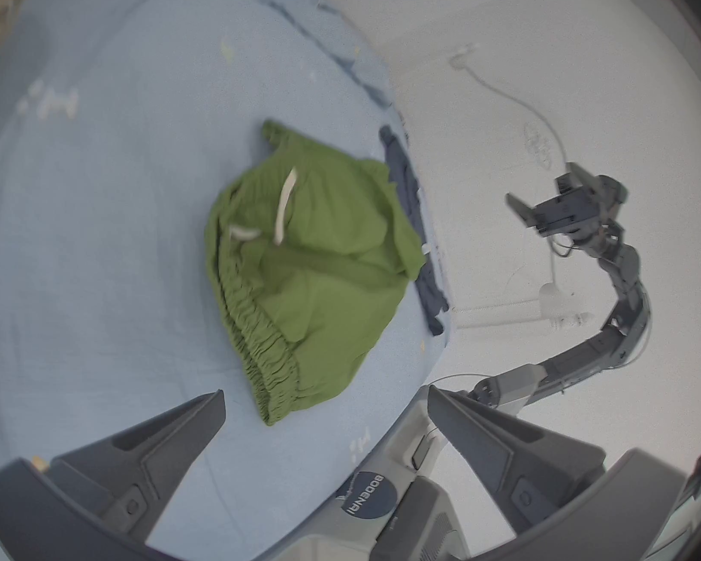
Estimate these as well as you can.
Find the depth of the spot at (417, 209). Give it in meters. 0.73 m.
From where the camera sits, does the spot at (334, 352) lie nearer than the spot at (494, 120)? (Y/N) Y.
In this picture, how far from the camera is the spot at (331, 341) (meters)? 0.19 m.
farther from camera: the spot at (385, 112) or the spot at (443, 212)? The spot at (443, 212).
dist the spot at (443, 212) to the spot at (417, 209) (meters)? 0.27 m.
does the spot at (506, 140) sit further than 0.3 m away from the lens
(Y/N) Y.
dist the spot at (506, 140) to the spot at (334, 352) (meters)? 1.10 m.
